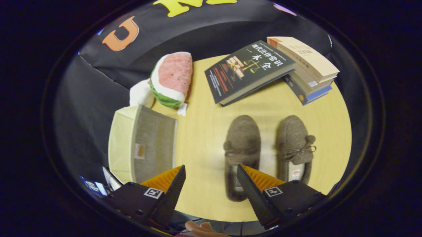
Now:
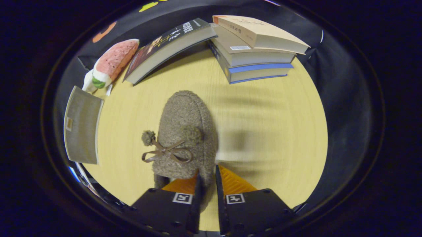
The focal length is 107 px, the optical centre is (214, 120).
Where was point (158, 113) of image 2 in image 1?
[267, 130]
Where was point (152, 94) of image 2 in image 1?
[253, 114]
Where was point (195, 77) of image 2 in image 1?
[282, 101]
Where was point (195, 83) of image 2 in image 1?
[285, 106]
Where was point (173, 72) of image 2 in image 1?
[263, 95]
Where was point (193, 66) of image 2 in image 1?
[275, 90]
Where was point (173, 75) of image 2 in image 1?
[264, 98]
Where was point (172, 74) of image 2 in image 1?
[263, 97]
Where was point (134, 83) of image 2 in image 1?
[224, 104]
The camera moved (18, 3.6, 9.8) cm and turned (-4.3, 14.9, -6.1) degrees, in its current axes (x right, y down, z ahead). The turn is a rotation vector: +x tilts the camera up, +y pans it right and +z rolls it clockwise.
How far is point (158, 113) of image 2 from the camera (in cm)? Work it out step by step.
In image 1: (267, 130)
Lens distortion: too large to triangulate
Depth by eye ≈ 19.3 cm
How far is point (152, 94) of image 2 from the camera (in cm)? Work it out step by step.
In image 1: (253, 114)
Lens distortion: too large to triangulate
Depth by eye ≈ 21.0 cm
